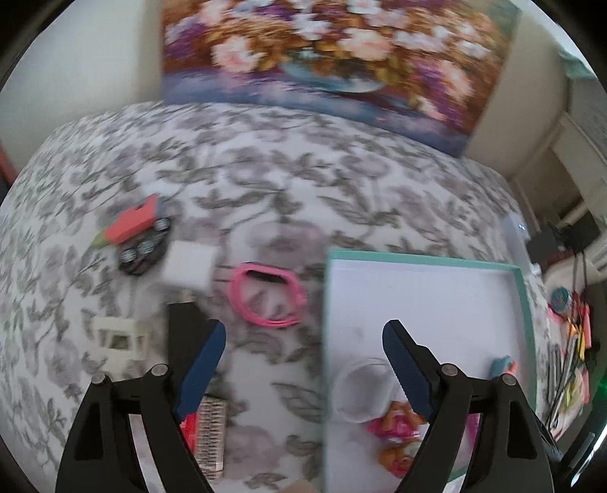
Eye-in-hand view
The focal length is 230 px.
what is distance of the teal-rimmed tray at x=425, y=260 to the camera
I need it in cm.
20.1 centimetres.
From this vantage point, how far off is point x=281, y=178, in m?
0.252 metres.
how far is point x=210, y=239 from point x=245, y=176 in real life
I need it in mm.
87 millimetres.
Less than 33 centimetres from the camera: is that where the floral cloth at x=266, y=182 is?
Yes.
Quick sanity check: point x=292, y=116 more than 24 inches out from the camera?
No.
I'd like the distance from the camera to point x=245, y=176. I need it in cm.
24.7 centimetres.
